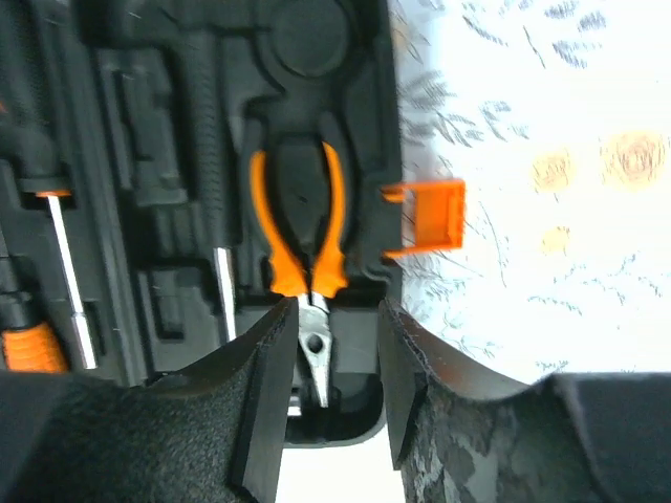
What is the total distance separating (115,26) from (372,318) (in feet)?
0.608

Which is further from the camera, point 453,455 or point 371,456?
point 371,456

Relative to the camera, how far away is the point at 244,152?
7.74 inches

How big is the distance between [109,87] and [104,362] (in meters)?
0.153

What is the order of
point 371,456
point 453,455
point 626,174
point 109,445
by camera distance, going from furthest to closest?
point 371,456
point 626,174
point 453,455
point 109,445

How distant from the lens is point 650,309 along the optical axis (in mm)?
229

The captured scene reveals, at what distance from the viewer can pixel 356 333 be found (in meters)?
0.215

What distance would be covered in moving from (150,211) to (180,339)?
7.0 centimetres

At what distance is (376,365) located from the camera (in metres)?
0.222

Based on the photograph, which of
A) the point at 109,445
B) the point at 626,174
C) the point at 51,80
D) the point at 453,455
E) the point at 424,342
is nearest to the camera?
the point at 109,445

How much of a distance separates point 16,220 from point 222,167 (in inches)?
4.57

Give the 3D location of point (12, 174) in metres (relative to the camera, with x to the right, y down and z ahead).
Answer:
(-0.167, -0.042, 0.206)

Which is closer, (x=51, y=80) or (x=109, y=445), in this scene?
(x=109, y=445)

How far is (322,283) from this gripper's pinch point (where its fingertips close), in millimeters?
62

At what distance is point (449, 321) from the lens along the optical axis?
239mm

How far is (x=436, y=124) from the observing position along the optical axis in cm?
21.0

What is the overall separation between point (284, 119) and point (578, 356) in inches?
8.38

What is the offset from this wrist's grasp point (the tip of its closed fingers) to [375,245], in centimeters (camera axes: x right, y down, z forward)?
(1.9, -2.4, 5.2)

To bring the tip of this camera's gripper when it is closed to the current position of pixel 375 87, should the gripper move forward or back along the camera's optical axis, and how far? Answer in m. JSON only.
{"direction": "forward", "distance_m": 0.032}

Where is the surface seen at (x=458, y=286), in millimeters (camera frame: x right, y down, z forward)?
(68, 17, 233)

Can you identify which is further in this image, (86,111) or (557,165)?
(557,165)

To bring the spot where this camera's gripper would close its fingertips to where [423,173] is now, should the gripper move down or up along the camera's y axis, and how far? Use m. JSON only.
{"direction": "up", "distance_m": 0.062}

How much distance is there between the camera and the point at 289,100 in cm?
19.1

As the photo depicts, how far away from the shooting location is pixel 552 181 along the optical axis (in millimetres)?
214

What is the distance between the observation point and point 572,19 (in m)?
0.193

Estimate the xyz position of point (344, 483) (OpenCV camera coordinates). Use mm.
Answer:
(4, 155, 277)

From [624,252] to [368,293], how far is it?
14.2cm
